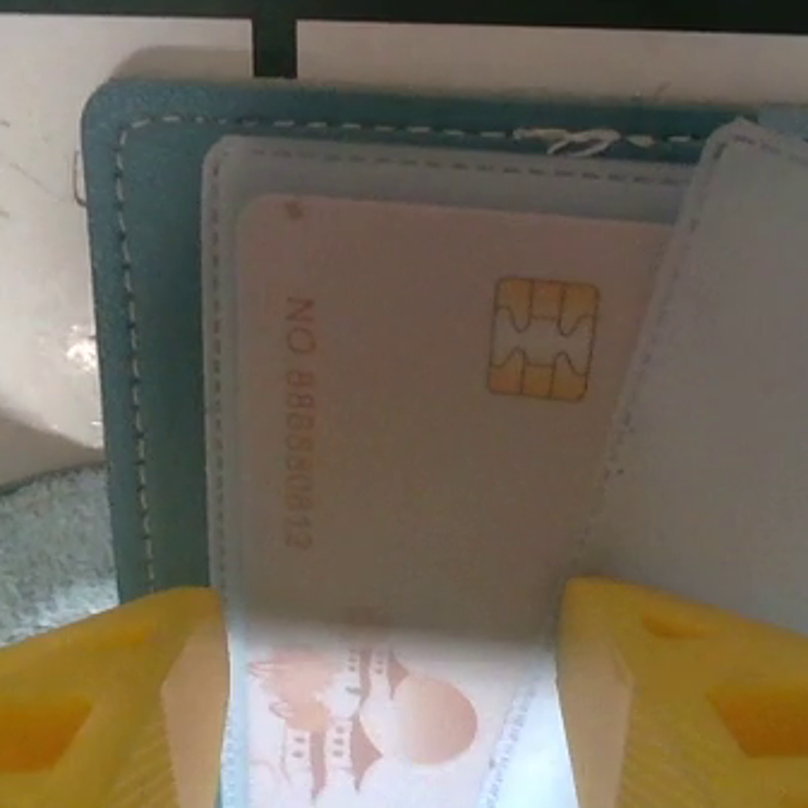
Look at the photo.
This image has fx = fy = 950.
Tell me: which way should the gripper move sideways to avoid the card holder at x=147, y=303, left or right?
right
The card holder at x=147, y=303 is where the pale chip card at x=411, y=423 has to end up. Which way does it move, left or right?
left
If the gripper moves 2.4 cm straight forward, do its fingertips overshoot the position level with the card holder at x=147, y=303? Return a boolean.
True
